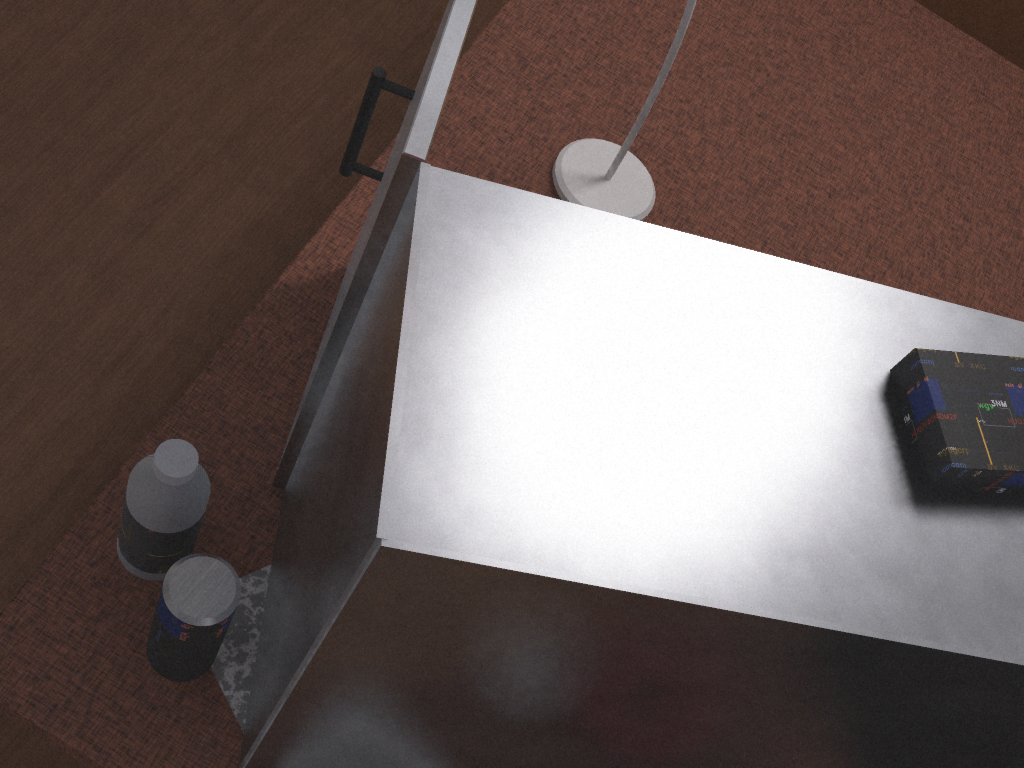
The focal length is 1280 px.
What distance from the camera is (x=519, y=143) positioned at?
1.366m

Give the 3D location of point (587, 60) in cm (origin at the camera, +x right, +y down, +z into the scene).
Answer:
(8.6, -37.1, 146.6)

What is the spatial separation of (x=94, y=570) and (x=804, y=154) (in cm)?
94.0

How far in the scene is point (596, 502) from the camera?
64.4cm

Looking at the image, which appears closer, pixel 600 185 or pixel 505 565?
pixel 505 565

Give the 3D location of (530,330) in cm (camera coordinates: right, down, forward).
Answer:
(1.0, -2.9, 68.4)

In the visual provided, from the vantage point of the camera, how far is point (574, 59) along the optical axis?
1460 mm

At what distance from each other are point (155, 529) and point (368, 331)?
26.3 centimetres

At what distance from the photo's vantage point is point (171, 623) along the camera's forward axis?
0.877 m

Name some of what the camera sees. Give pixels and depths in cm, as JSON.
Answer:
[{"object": "bottle", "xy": [162, 510], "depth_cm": 90.8}]

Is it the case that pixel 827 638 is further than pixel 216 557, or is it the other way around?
pixel 216 557

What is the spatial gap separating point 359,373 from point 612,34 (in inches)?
33.78

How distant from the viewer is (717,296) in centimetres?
74.0

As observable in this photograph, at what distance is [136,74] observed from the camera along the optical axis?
2.257 m

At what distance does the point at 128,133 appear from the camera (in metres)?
2.189

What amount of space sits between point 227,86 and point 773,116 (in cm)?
116.1

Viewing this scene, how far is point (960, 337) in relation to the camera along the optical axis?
0.789 metres
